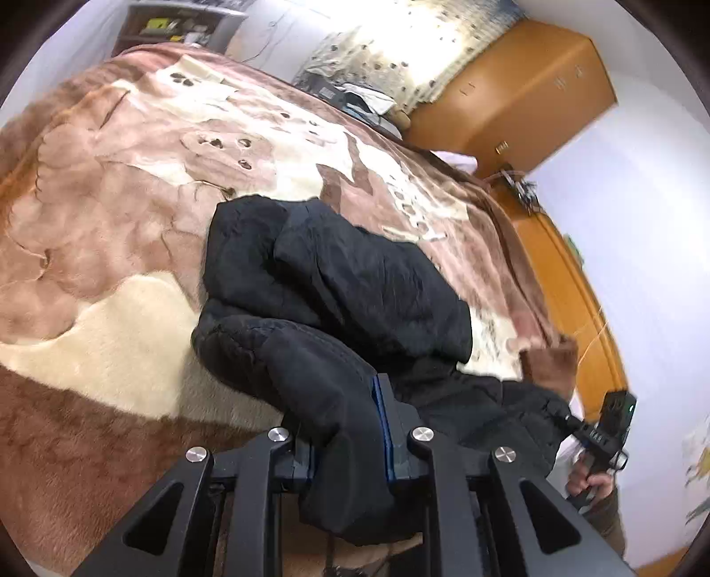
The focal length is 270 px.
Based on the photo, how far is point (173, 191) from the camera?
1.068 ft

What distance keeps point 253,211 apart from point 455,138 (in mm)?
1458

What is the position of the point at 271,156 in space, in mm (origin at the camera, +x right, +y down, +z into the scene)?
(-182, -349, 527)

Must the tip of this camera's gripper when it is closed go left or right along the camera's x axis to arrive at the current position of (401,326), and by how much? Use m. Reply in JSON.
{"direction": "right", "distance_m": 0.067}

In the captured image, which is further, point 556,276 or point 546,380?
point 556,276

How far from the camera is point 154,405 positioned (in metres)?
0.21

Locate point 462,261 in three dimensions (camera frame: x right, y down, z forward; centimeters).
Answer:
(38.3, -17.0, 88.1)

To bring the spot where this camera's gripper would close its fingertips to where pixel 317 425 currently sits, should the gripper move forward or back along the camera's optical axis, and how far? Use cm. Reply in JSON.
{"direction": "back", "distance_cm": 4.7}

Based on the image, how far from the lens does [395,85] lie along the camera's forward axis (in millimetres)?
1484

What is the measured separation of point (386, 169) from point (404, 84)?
4.290 ft

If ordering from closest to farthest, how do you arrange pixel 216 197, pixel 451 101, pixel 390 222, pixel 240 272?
pixel 240 272, pixel 216 197, pixel 390 222, pixel 451 101

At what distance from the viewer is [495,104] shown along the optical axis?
1024 millimetres

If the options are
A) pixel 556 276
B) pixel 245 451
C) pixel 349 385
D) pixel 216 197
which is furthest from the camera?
pixel 556 276

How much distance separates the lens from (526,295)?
0.95 metres

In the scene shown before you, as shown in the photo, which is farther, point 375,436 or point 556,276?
point 556,276

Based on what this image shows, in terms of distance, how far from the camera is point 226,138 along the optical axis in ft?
1.49

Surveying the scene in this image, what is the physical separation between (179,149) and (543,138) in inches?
72.63

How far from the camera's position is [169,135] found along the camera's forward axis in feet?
1.18

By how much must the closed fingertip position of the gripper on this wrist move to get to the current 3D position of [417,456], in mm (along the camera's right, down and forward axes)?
(21, 10, -56)

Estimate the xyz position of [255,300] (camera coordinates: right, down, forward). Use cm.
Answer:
(-10.8, -1.1, 29.5)

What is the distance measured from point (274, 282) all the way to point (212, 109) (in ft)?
1.81

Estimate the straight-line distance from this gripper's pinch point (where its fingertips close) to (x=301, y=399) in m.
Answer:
0.05

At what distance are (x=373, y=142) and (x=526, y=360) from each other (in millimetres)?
1030

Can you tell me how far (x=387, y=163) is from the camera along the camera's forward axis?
945mm

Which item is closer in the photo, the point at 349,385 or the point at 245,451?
the point at 245,451

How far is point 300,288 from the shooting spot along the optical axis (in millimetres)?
319

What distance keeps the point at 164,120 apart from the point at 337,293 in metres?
0.54
